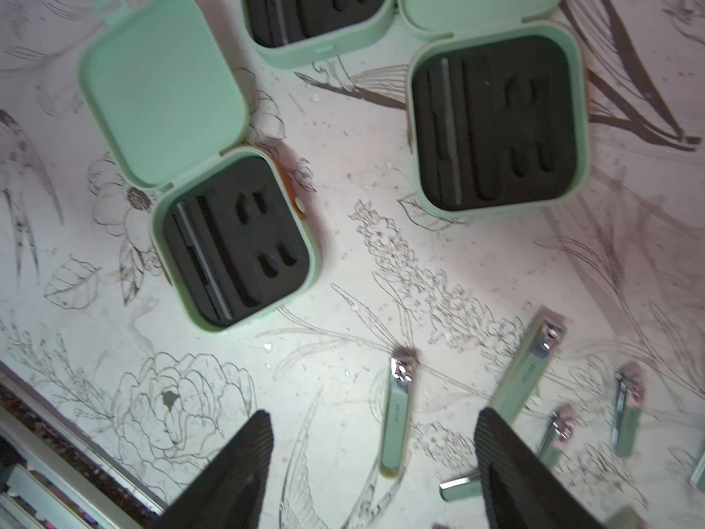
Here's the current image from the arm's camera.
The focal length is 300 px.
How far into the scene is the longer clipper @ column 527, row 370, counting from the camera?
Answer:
Around 190 millimeters.
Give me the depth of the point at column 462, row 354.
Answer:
Around 210 millimeters.
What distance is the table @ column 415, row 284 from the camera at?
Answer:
Around 214 millimeters.
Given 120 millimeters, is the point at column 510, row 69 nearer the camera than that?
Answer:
No.
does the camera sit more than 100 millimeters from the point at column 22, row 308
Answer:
Yes.
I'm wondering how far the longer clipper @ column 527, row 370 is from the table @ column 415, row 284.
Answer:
Around 91 millimeters.
